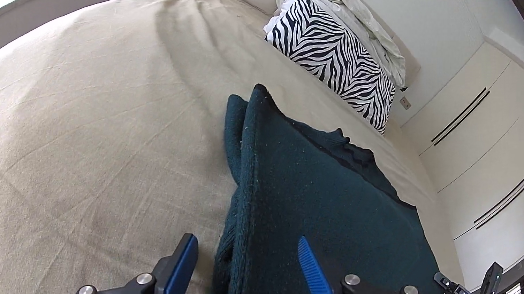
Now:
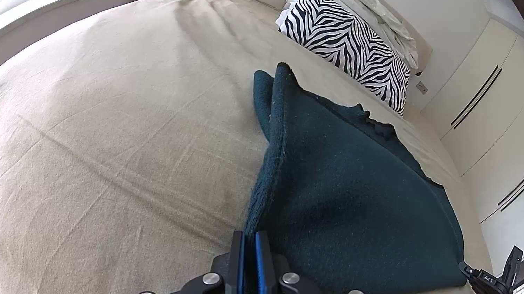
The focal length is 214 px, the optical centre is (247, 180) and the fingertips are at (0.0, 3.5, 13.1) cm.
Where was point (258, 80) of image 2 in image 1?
[232, 106]
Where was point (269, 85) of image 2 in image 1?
[242, 113]
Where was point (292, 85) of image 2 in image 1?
[267, 109]
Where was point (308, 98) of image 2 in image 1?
[284, 123]
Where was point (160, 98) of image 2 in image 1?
[120, 133]
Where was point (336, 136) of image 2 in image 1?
[309, 168]
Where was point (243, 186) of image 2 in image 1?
[205, 238]
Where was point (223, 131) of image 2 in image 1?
[186, 174]
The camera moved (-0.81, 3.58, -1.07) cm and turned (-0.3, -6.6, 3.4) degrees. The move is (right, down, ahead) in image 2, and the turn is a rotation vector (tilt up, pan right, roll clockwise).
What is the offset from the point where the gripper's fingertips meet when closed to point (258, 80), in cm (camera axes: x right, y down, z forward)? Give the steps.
In image 1: (232, 106)
Lens distortion: too large to triangulate
Depth ≈ 22.4 cm
Right of the camera ≈ 1.2 cm
Down from the camera ≈ -11.4 cm
Offset = (right, down, depth) - fingertips = (1.2, -11.4, 22.4) - (0.0, 3.5, 13.1) = (1.2, -14.9, 9.3) cm
Between the fingers? no
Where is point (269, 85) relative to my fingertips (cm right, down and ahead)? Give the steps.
In image 1: (242, 113)
Lens distortion: too large to triangulate
Depth ≈ 21.8 cm
Right of the camera ≈ 2.4 cm
Down from the camera ≈ -10.4 cm
Offset = (right, down, depth) - fingertips = (2.4, -10.4, 21.8) - (0.0, 3.5, 13.1) = (2.4, -13.9, 8.7) cm
Between the fingers? no
